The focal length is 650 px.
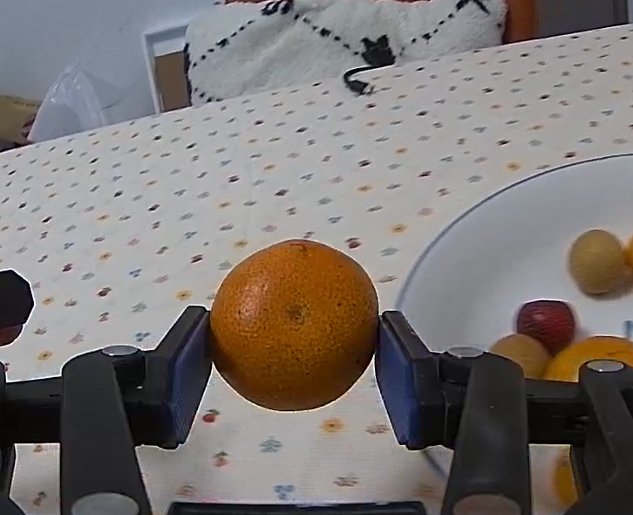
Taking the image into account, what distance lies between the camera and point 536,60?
1.615 feet

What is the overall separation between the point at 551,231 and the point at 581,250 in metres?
0.024

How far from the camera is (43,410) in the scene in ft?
0.290

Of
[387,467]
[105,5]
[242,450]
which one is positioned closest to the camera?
[387,467]

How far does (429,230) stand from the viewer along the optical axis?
34.1 cm

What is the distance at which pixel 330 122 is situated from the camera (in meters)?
0.477

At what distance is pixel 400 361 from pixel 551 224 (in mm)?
193

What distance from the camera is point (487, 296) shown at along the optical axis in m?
0.266

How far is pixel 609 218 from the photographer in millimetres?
279

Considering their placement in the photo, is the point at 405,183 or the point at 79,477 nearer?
the point at 79,477

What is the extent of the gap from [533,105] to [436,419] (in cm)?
38.0

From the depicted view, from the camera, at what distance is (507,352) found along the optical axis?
8.69 inches

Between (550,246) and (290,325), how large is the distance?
18.5 centimetres

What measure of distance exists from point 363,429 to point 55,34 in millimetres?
1811

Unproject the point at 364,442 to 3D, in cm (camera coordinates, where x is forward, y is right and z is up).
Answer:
(24.3, 1.8, -7.1)

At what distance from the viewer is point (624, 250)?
10.07 inches

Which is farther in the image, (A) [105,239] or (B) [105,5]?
(B) [105,5]

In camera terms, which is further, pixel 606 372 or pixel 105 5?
pixel 105 5

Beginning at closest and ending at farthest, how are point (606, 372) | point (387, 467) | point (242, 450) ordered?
1. point (606, 372)
2. point (387, 467)
3. point (242, 450)

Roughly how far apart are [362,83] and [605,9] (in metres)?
1.510

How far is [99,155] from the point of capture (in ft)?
1.731

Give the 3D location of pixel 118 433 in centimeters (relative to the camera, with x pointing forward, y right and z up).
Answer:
(7.5, -2.4, -2.2)

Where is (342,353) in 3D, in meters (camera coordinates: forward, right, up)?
(0.133, 0.005, -0.020)
